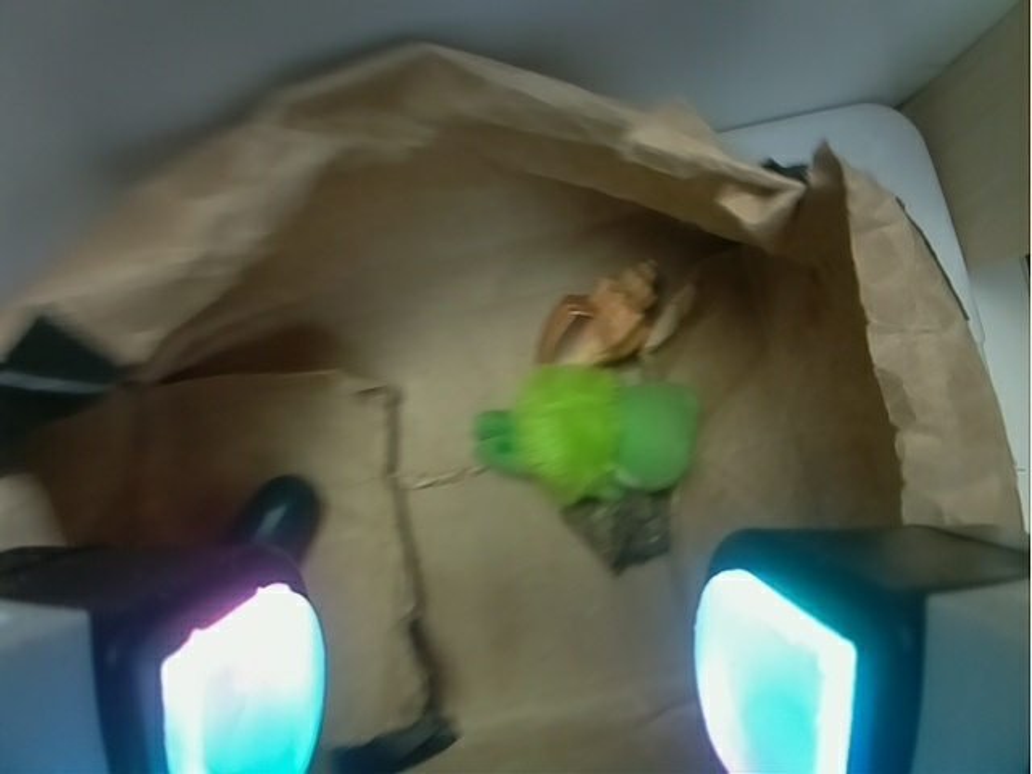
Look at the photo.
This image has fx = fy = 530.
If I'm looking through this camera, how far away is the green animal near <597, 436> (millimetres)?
169 mm
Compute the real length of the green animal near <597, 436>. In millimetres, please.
74 mm
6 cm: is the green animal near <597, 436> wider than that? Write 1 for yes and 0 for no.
0
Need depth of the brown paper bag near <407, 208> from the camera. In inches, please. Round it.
7 in
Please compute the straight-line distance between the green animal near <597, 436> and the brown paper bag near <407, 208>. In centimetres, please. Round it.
10 cm
